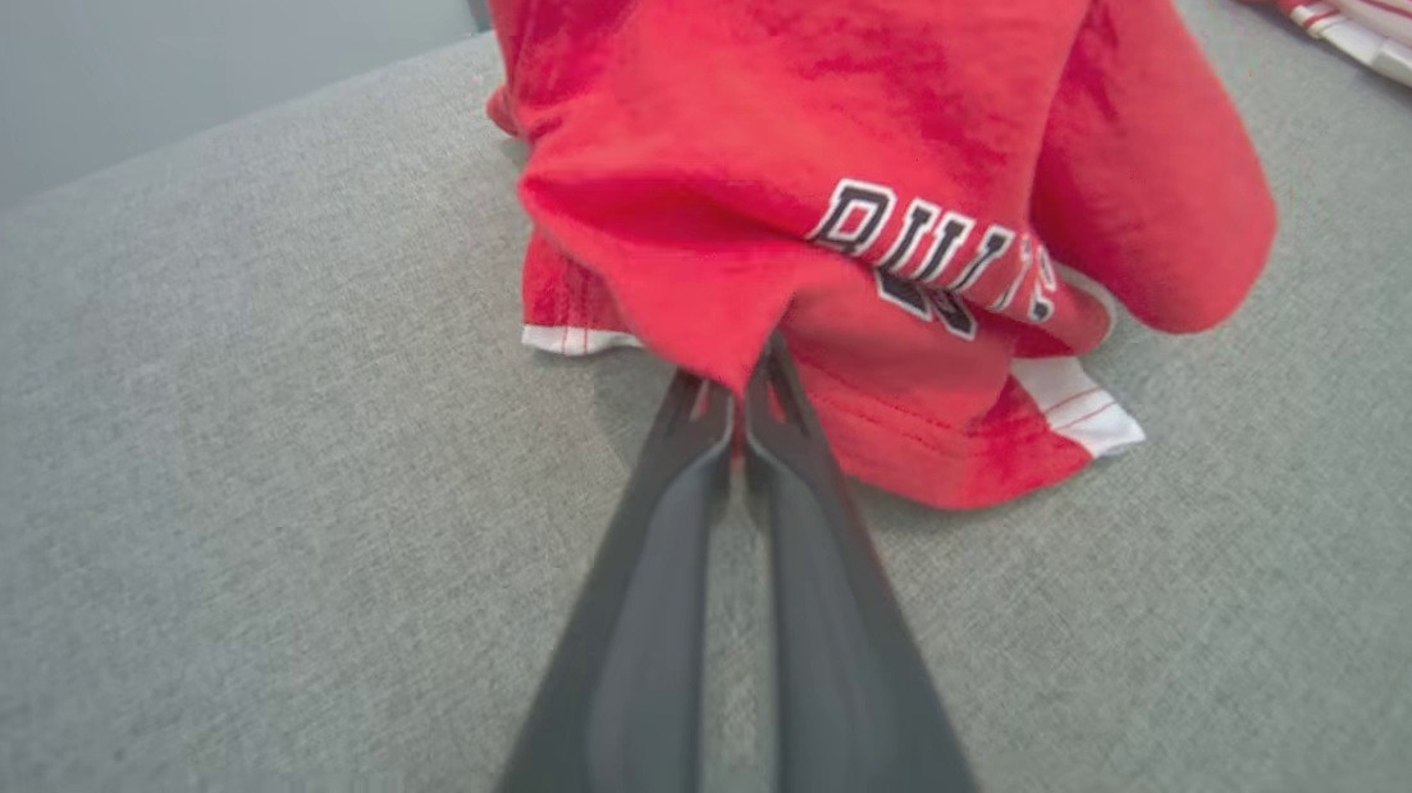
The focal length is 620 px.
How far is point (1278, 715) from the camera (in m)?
0.136
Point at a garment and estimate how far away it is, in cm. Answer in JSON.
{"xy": [858, 102], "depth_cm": 10.3}
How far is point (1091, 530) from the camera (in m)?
0.156
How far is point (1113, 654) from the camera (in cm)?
14.1
